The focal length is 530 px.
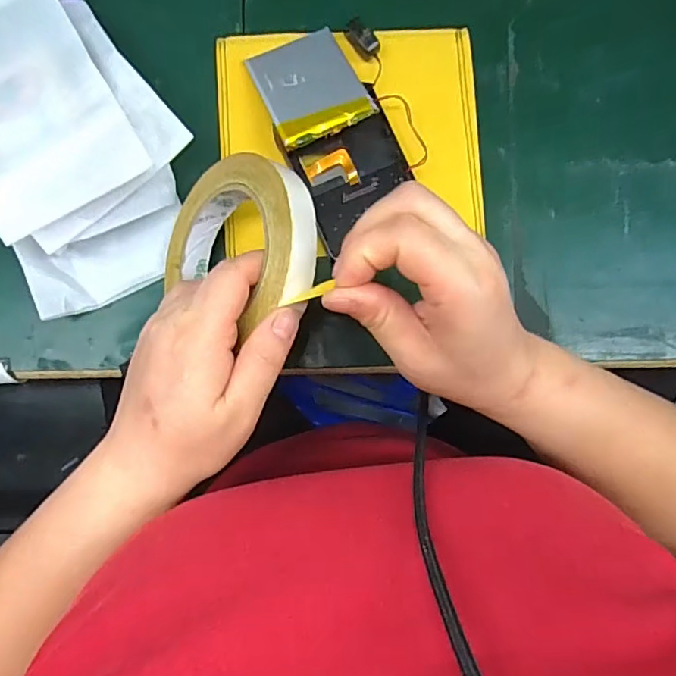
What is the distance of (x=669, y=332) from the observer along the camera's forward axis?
357mm

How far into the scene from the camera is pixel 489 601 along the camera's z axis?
190 millimetres

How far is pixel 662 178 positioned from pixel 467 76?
151mm

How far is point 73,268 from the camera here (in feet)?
1.14

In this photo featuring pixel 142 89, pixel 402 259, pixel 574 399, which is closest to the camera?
pixel 402 259

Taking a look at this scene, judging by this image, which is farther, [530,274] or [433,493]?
[530,274]

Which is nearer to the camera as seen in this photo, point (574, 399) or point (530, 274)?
point (574, 399)

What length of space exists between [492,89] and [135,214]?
0.827ft

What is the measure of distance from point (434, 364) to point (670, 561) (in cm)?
12.9

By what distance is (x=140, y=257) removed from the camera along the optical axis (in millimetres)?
356

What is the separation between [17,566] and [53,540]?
0.084 feet

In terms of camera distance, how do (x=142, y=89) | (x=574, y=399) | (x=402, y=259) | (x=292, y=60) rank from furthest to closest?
(x=292, y=60) → (x=142, y=89) → (x=574, y=399) → (x=402, y=259)

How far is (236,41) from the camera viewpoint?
0.36m

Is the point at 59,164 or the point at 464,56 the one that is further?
the point at 464,56

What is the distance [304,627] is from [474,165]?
0.29 metres

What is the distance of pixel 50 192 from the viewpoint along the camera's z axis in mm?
289

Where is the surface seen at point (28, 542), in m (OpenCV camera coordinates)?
(-0.161, 0.107, 0.277)

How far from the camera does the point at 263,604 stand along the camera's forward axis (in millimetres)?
198

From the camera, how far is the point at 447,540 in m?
0.22

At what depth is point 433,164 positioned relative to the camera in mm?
355

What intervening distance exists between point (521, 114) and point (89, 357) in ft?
1.09

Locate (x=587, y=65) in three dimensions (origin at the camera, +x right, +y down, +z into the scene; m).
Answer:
(0.175, -0.190, 0.372)

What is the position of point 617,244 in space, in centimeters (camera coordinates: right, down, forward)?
(19.1, -6.4, 36.3)
